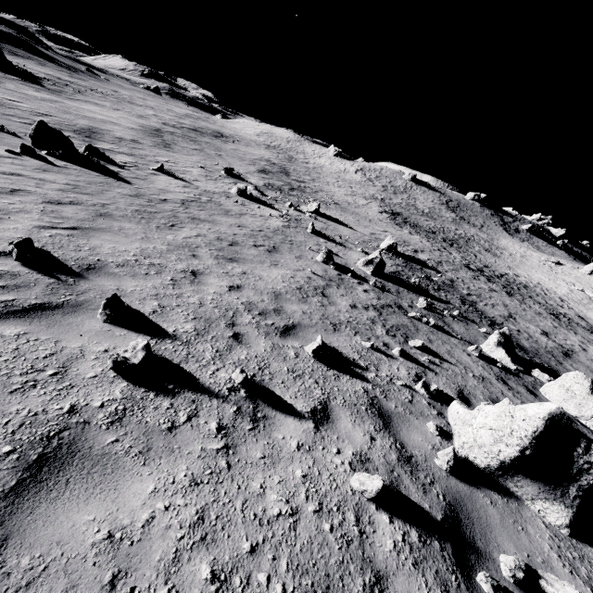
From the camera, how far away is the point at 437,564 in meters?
2.78

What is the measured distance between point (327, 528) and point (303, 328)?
4.22 meters

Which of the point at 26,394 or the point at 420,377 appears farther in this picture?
the point at 420,377

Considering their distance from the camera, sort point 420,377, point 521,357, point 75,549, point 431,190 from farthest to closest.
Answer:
point 431,190
point 521,357
point 420,377
point 75,549

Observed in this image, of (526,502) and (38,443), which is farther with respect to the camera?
(526,502)

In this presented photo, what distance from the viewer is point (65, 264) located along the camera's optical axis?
5430 mm

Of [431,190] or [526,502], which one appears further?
[431,190]

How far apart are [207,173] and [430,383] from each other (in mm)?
24328

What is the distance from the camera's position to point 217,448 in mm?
3059

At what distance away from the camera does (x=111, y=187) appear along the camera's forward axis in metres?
12.5

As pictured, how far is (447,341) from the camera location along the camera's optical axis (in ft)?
33.8

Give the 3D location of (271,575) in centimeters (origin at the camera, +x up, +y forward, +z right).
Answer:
(-210, 223, -18)

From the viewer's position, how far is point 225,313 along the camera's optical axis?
5.96 metres

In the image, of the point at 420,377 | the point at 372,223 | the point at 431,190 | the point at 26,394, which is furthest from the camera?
the point at 431,190

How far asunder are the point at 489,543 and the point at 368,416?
185 cm

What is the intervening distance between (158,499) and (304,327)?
4.63 m

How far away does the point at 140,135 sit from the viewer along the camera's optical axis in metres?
30.3

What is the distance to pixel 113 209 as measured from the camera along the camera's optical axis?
9672mm

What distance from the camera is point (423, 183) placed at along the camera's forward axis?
3061 inches

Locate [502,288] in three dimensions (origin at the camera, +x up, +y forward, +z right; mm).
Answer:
(708, 26641, 18524)

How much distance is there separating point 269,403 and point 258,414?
0.96ft

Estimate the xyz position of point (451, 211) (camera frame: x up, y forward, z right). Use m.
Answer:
(19.25, 67.31, 35.23)

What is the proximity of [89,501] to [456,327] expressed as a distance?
13.1 metres
